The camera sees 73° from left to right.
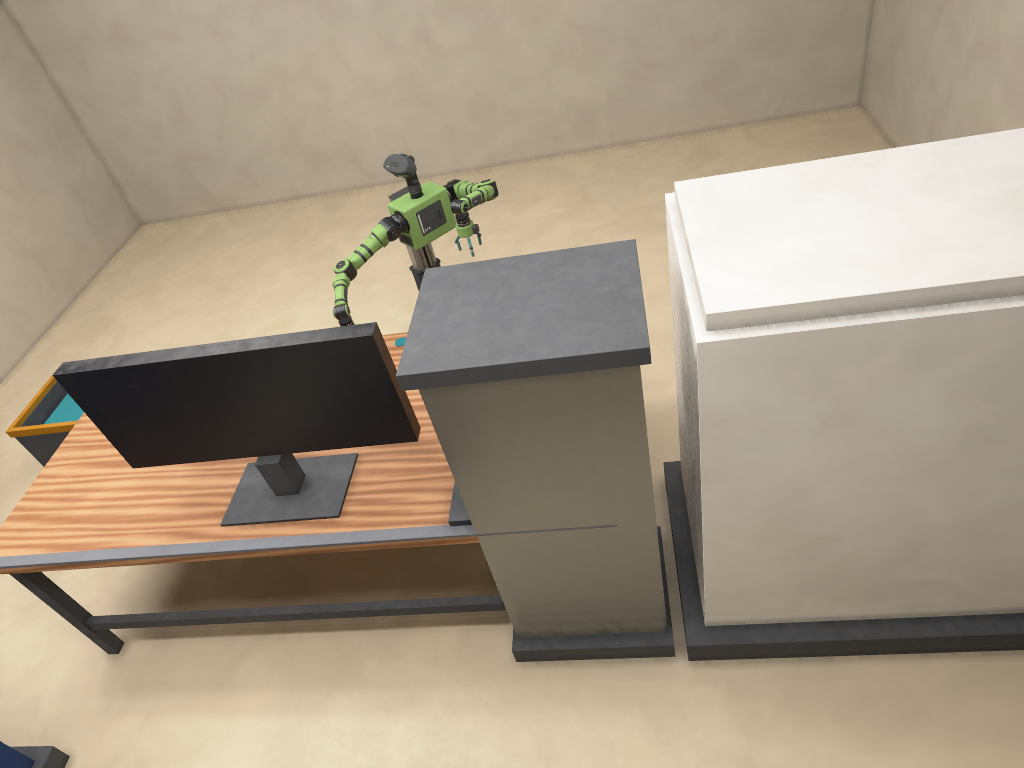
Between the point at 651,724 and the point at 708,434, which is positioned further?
the point at 651,724

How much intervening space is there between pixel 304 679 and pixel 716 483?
209.5 cm

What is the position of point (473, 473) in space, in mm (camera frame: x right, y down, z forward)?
(-124, 288, 2219)

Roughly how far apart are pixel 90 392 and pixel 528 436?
1.620 m

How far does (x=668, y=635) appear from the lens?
2814mm

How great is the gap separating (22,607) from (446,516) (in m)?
2.812

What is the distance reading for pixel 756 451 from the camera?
2.068 m

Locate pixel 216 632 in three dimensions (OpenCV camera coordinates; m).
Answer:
(-1.450, 1.220, 3.385)

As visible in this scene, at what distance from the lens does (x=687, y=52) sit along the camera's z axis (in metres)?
5.887

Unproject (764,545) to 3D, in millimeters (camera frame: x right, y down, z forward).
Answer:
(874, 559, 2386)

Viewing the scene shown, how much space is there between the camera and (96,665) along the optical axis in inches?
133.23

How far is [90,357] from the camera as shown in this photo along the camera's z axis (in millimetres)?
5568

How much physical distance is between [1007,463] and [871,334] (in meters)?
0.718

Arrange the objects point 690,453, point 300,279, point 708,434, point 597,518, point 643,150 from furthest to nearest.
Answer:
point 643,150 > point 300,279 > point 690,453 > point 597,518 > point 708,434

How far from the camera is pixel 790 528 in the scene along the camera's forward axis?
2312mm

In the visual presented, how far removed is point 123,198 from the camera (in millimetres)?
7151

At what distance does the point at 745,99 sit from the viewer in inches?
240.96

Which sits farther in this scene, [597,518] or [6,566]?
[6,566]

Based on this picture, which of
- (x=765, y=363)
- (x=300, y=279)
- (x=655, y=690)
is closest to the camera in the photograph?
(x=765, y=363)

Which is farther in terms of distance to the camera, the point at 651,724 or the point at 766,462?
the point at 651,724

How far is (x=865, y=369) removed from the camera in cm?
182.9

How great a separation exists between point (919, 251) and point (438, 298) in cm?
134.7

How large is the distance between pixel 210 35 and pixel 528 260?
17.590 ft
